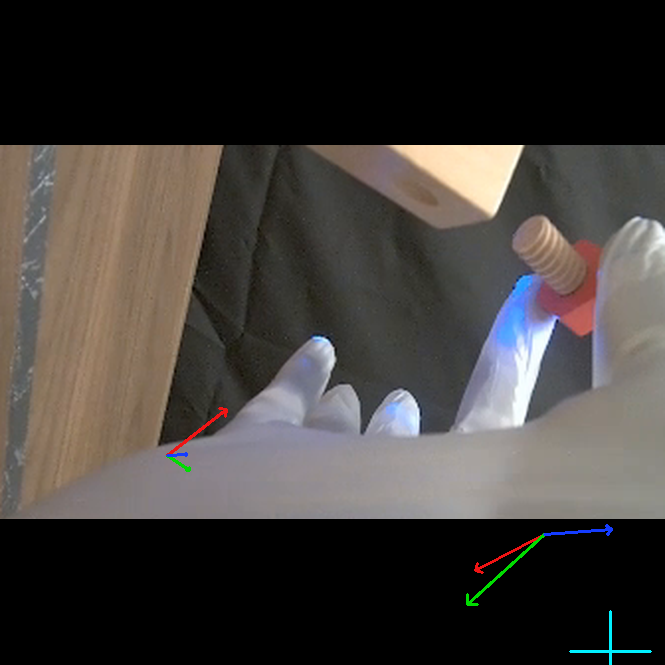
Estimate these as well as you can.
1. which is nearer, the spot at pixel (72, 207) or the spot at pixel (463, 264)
Going with the spot at pixel (72, 207).
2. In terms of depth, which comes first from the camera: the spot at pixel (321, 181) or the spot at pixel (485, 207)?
The spot at pixel (485, 207) is nearer the lens.
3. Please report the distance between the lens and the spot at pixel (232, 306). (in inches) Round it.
Around 21in.
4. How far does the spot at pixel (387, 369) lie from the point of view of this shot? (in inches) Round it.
21in or so.
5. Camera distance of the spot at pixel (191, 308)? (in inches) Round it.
Maybe 21in.
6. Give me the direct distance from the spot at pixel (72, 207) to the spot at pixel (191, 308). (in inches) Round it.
Looks like 10in.
